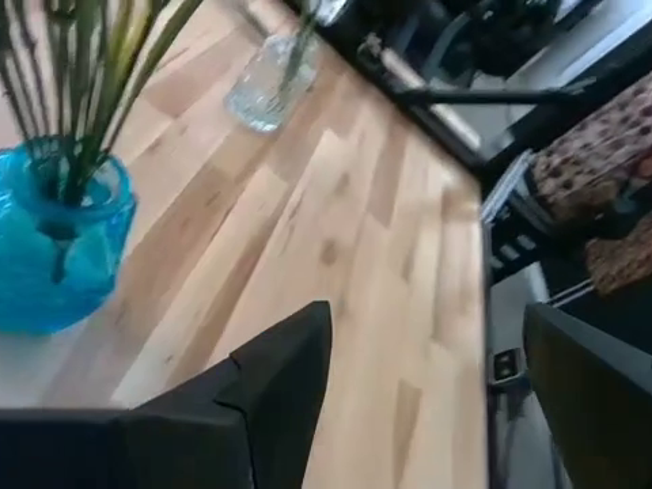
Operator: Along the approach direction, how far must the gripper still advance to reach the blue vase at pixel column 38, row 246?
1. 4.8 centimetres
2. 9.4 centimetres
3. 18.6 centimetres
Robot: 2
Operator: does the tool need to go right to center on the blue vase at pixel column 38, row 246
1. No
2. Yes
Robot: 1
